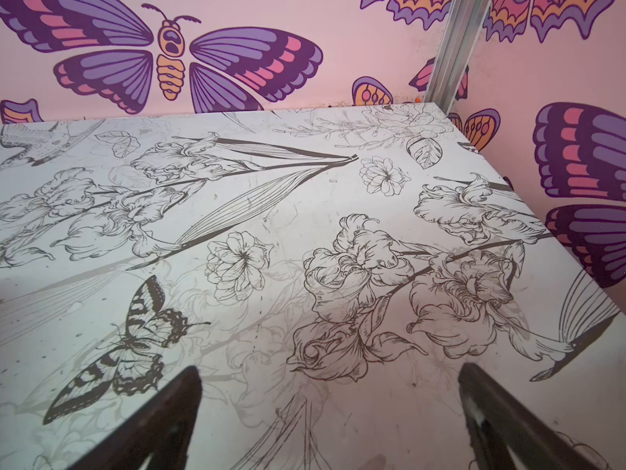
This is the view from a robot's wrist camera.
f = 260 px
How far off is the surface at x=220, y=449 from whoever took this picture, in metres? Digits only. 0.149
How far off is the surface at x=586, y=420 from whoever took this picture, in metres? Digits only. 0.150
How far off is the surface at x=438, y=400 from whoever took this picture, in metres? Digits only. 0.160
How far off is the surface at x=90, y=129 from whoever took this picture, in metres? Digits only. 0.350
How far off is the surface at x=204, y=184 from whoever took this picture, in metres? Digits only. 0.287
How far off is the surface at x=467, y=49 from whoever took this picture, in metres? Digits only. 0.374
